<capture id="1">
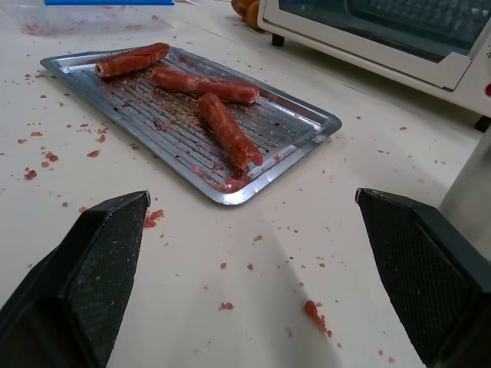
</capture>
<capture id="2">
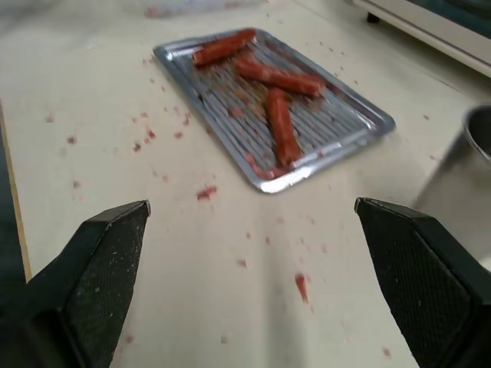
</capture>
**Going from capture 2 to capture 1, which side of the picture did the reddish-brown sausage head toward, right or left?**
left

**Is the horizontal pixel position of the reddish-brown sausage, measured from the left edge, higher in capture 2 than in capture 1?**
yes

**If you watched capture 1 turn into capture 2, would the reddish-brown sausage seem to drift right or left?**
right

